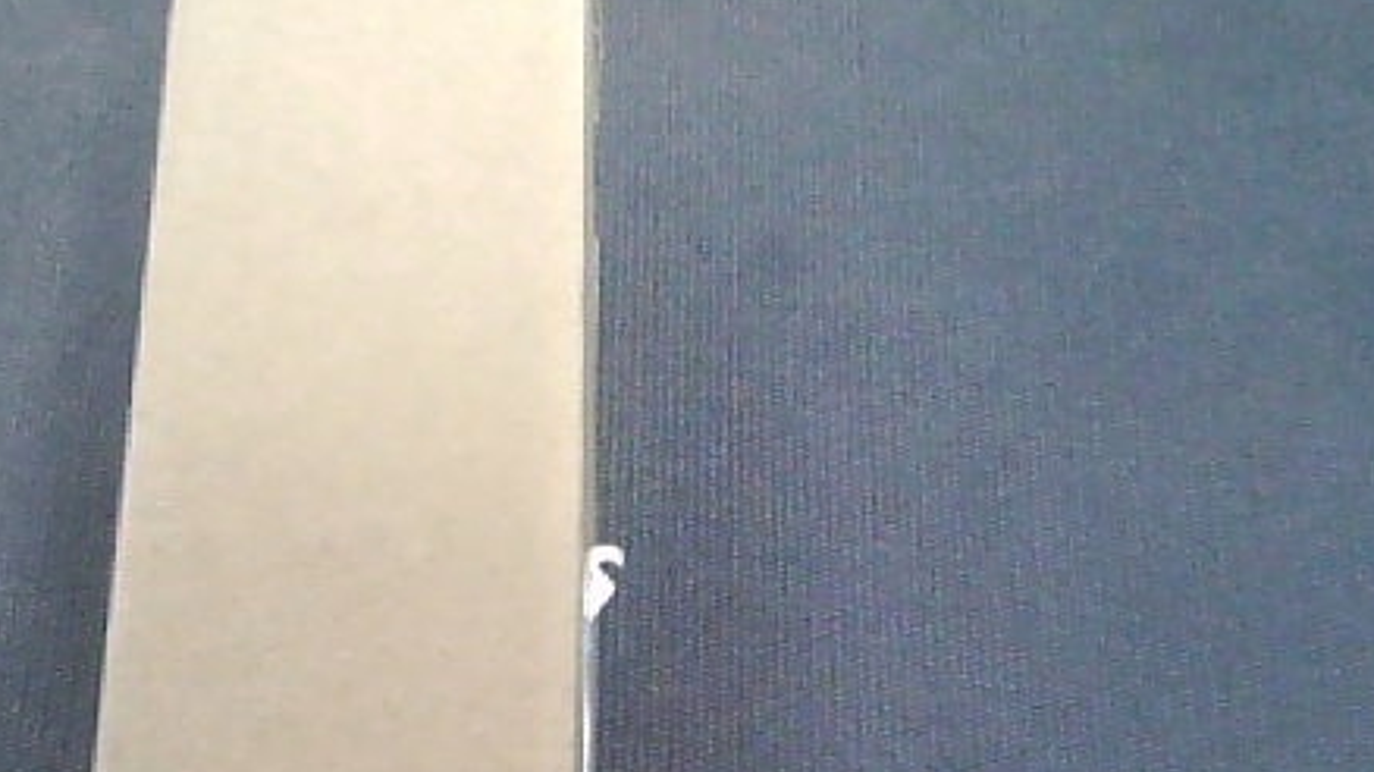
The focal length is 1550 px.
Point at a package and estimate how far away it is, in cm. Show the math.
Location: (352, 572)
Endpoints: (120, 535), (581, 538)
Span in the image = √((581 - 120)² + (538 - 535)²) = 461 px
Physical span ≈ 5.3 cm
Depth = focal length · physical span / span in the image = 1550 · 5.3 / 461 = 17.8 cm
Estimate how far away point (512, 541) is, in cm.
17.9
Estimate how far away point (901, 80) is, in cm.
37.0
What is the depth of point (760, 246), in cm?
35.6
